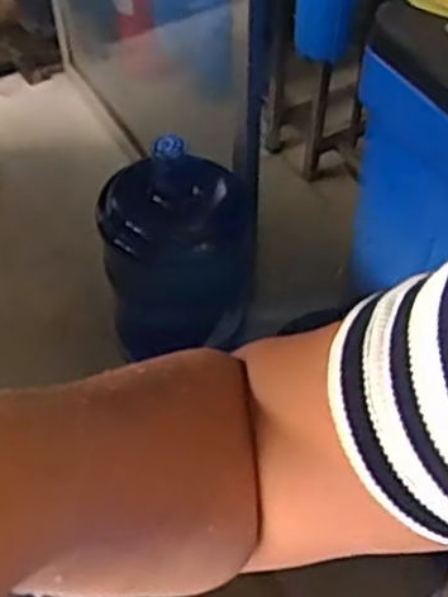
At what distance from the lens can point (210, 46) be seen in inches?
81.48

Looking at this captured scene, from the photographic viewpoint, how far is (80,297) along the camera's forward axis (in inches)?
72.57

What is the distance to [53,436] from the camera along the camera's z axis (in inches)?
8.11

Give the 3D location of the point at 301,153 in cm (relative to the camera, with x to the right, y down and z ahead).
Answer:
(17.9, -33.1, 192.4)

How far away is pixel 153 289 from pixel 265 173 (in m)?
0.607

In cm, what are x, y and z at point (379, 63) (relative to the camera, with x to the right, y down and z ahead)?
(19.4, -29.4, 104.9)

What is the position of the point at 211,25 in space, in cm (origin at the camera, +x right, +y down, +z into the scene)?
(-2.9, -69.7, 216.9)

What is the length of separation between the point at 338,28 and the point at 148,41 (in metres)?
0.702

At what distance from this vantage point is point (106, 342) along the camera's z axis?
190.2 centimetres

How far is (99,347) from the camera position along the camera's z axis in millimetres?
1907

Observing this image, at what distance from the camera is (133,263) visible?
137.8 cm

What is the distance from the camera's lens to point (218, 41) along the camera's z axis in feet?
6.860

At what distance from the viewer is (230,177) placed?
146.0 cm

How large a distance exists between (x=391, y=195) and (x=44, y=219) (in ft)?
2.945

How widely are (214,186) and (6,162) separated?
0.693m

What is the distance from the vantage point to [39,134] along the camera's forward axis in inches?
78.24

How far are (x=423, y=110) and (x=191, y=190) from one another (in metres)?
0.468

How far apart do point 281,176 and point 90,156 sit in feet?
1.410
